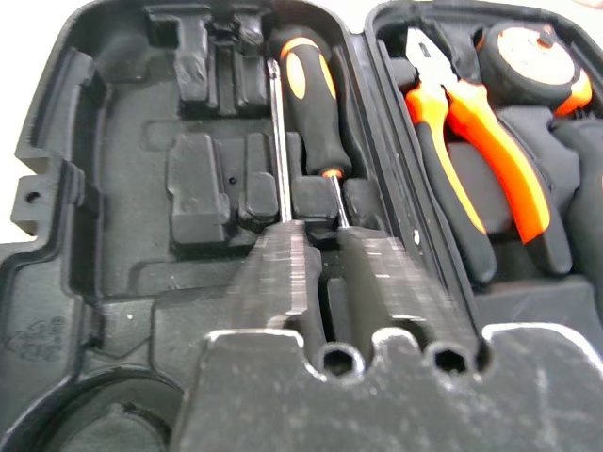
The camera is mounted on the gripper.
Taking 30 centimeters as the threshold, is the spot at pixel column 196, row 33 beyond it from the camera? no
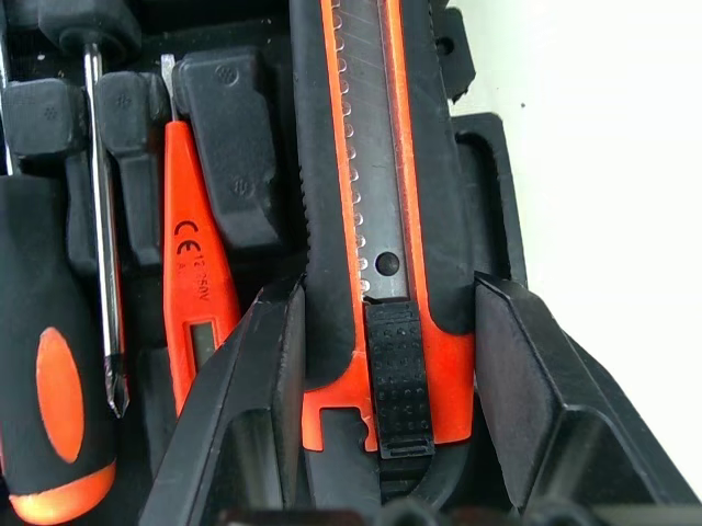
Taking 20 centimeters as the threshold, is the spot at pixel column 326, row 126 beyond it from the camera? no
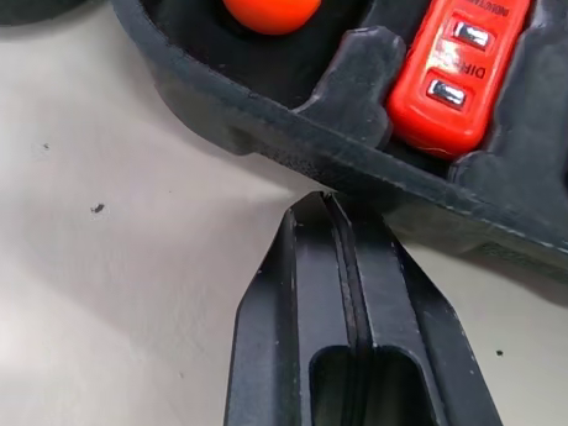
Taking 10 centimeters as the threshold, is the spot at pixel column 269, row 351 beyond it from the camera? no
